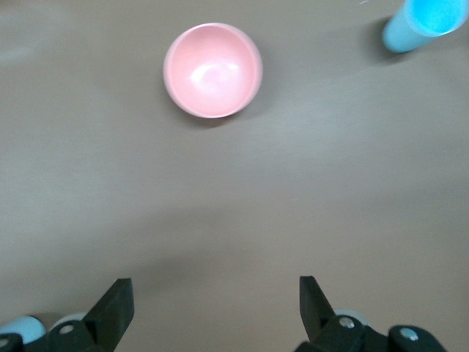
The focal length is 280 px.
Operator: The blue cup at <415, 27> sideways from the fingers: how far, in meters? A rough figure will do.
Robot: Just about 0.26m to the right.
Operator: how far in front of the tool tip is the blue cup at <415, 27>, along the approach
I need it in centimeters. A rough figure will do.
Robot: Approx. 25cm.
